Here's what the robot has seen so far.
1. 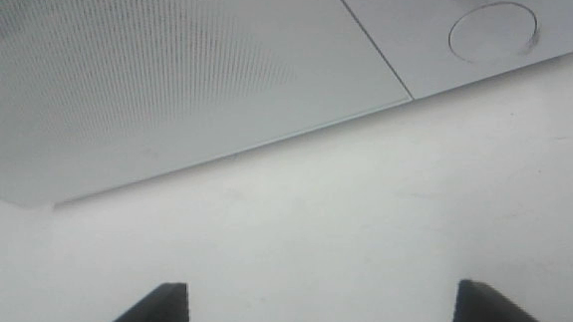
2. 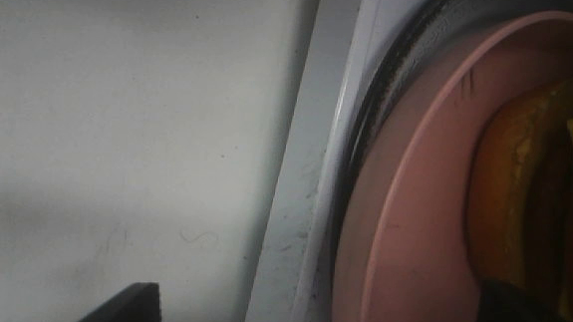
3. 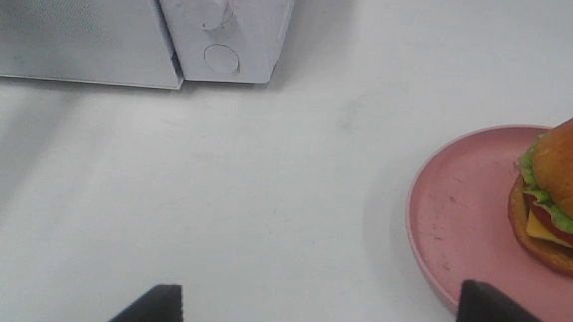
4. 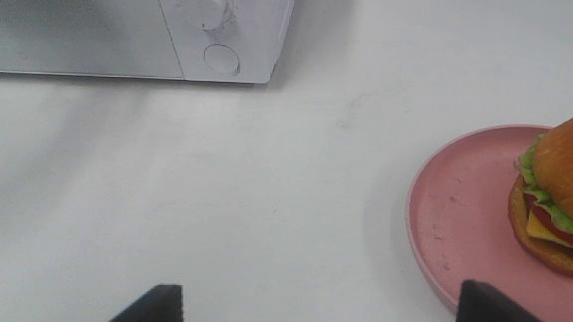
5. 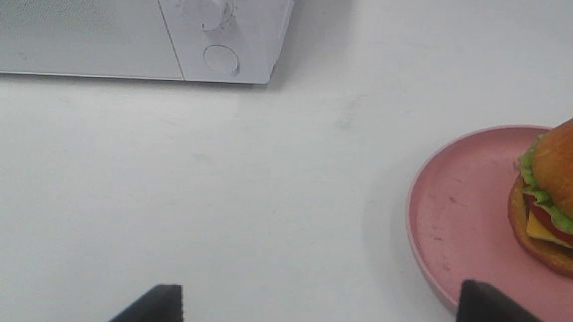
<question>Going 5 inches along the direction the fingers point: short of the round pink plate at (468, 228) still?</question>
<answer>Yes.</answer>
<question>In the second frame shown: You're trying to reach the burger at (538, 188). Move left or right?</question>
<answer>Right.</answer>
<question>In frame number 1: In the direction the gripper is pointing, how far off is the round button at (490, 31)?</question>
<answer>4.1 inches.</answer>
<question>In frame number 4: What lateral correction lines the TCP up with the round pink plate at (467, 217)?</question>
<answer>5.1 inches to the right.</answer>
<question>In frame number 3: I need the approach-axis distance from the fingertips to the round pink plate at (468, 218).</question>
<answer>10.9 inches.</answer>
